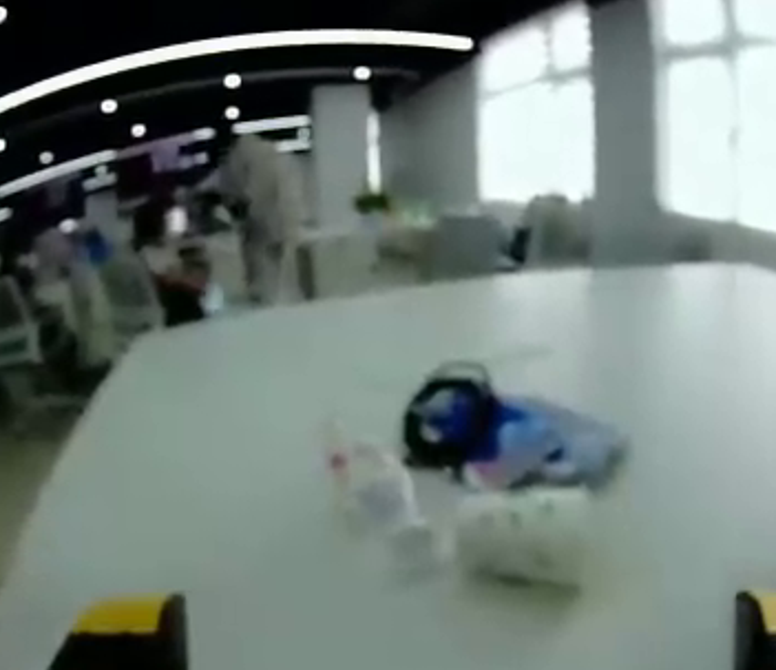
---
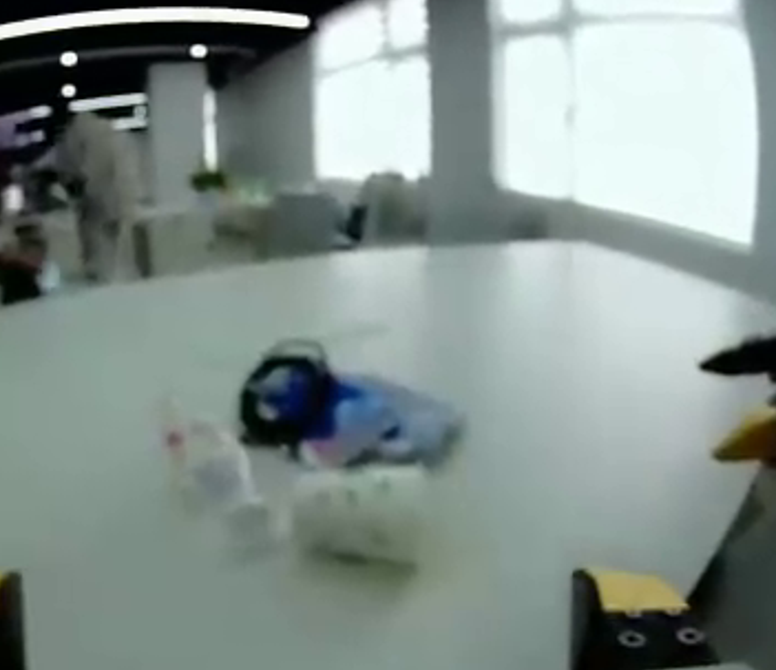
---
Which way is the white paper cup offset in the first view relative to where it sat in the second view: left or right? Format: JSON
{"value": "right"}
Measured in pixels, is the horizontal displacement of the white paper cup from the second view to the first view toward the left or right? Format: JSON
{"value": "right"}
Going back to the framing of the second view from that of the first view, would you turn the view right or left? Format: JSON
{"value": "right"}
